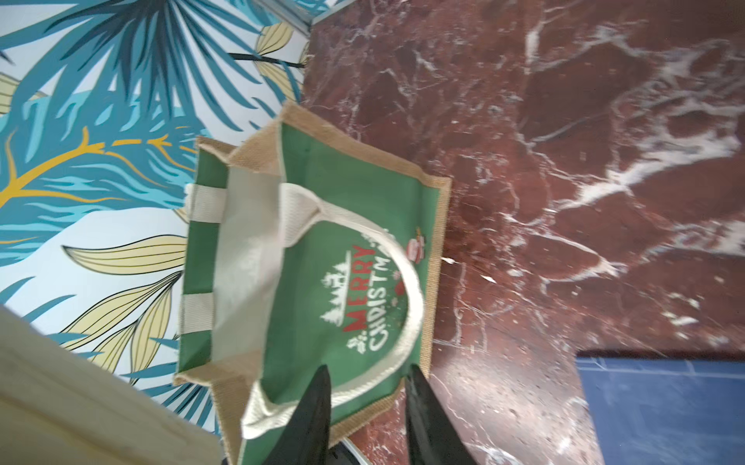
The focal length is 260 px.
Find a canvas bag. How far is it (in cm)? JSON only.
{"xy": [306, 207], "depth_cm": 17.6}
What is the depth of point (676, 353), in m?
0.204
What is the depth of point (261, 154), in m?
0.216
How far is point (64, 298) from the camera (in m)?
0.431
